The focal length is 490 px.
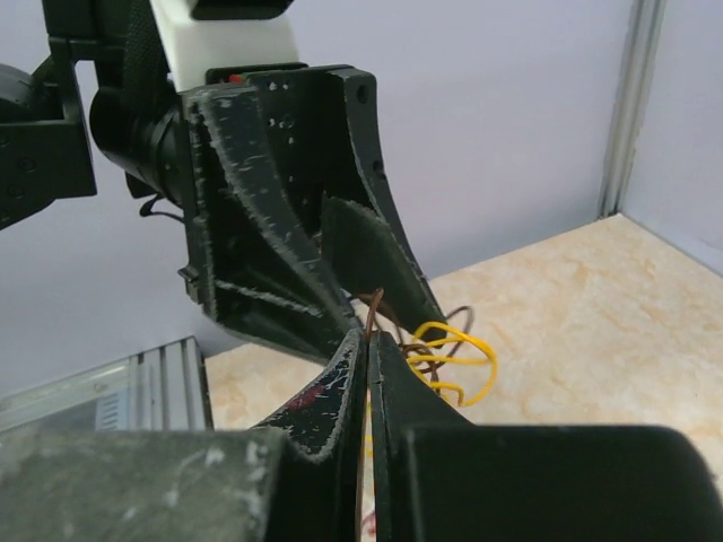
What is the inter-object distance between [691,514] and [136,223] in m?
0.649

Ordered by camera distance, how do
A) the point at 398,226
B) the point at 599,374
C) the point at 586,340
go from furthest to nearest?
the point at 586,340
the point at 599,374
the point at 398,226

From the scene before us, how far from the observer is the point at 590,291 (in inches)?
26.31

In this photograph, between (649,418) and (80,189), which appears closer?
(80,189)

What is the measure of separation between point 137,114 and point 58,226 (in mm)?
432

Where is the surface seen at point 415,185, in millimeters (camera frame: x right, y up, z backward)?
(78, 123, -703)

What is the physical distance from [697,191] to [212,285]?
743 mm

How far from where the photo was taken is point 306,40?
554 mm

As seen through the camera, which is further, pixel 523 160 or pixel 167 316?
pixel 523 160

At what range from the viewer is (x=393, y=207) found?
0.689 ft

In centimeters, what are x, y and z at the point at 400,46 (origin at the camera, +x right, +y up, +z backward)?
(4.8, 27.2, -59.1)

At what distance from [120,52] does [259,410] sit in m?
0.462

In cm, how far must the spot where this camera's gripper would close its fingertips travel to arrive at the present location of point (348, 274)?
7.1

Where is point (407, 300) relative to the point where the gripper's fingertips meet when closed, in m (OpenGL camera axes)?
(0.016, 0.009, -0.054)

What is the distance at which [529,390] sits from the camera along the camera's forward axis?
557 mm

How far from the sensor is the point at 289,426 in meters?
0.077

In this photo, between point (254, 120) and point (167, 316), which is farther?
point (167, 316)

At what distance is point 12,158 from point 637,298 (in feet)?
2.246

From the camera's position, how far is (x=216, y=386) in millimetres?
637

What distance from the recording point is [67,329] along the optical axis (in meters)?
0.647

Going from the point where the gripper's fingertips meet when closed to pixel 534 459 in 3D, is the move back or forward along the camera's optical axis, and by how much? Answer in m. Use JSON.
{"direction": "back", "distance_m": 0.117}

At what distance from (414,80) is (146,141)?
470mm

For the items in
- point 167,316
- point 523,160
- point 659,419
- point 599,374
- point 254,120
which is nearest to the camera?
point 254,120

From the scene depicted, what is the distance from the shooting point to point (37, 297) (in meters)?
0.612

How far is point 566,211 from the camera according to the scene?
83.0 centimetres

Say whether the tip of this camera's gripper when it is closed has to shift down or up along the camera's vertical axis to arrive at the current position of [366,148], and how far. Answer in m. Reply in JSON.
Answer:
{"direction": "up", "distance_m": 0.073}

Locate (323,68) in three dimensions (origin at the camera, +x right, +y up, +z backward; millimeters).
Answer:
(-15, 83, -200)
